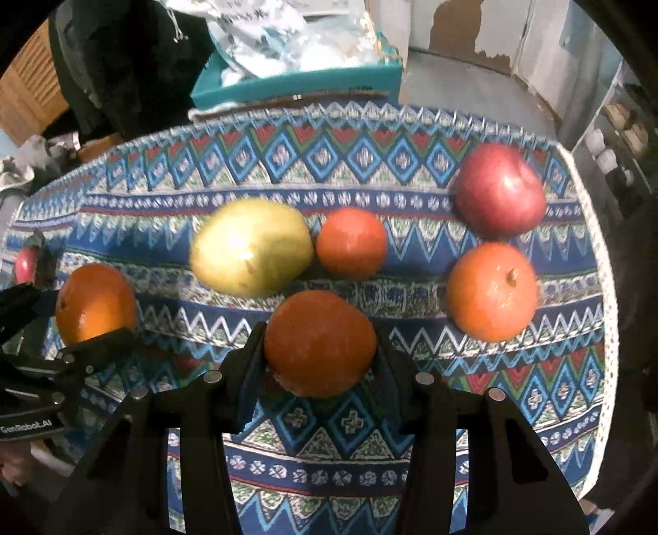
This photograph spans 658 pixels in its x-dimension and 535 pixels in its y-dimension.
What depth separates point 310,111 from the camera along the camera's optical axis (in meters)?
0.209

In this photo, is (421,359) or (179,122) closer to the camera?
(421,359)

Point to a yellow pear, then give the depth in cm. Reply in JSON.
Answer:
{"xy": [251, 247], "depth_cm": 13.4}

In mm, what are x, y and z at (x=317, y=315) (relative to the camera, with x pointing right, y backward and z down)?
(0, -95, 19)

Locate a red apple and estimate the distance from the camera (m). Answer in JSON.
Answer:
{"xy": [500, 191], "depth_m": 0.127}

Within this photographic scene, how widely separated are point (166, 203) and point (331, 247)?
0.586ft

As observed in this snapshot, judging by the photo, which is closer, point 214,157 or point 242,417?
point 242,417

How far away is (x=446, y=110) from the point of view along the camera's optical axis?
20.0 cm

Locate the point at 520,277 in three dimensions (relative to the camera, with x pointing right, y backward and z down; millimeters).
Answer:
(116, -112, 6)

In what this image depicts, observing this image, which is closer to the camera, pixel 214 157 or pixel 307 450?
pixel 307 450

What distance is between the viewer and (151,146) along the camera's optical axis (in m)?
0.229

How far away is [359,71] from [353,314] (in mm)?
376

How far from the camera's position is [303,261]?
0.152 m

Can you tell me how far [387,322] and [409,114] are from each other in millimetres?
192

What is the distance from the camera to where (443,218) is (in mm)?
186

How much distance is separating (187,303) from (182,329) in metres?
0.021

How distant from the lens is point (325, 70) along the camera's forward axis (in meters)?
0.296

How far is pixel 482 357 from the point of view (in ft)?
0.473

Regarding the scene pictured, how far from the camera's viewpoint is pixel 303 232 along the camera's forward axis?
149mm
